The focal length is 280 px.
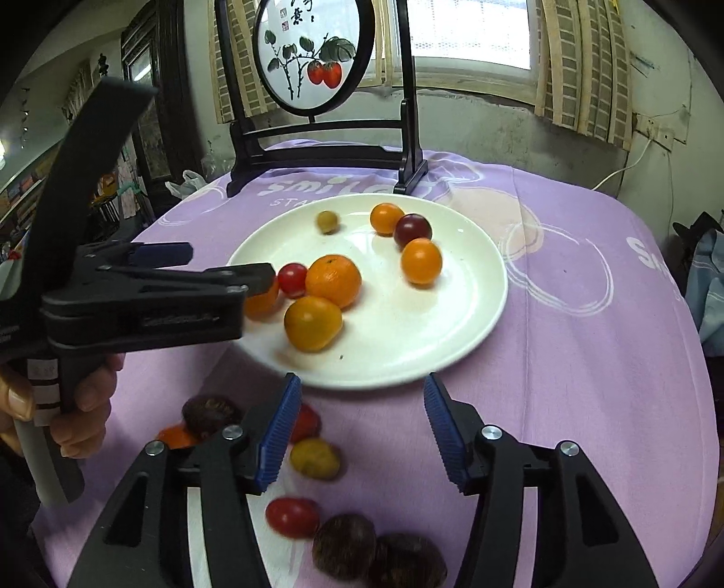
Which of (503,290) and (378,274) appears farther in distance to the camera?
(378,274)

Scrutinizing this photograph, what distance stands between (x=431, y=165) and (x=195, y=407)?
49.8 centimetres

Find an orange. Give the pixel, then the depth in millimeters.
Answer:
(421, 261), 221 millimeters

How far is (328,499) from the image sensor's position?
13.9 centimetres

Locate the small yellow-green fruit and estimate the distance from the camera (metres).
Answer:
(327,222), 0.302 metres

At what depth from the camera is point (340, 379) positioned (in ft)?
0.510

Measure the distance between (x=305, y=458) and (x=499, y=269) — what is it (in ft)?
0.672

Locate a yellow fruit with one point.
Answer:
(315,459)

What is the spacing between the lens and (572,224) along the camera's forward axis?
0.290m

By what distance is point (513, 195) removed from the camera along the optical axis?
0.339 meters

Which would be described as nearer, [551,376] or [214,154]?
[551,376]

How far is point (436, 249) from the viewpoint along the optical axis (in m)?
0.223

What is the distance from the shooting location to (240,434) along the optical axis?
0.240 feet

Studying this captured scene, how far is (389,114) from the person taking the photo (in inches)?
33.75

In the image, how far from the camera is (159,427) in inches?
6.69

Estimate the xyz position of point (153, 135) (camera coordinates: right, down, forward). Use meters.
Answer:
(-1.213, -0.999, 1.020)

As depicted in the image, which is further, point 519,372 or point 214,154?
point 214,154

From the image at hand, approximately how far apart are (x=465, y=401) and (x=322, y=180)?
41.0cm

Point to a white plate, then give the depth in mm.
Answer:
[471, 312], 211 mm

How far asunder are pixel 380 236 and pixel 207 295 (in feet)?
0.767

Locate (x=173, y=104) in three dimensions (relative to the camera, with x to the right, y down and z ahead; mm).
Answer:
(-1004, -1073, 905)
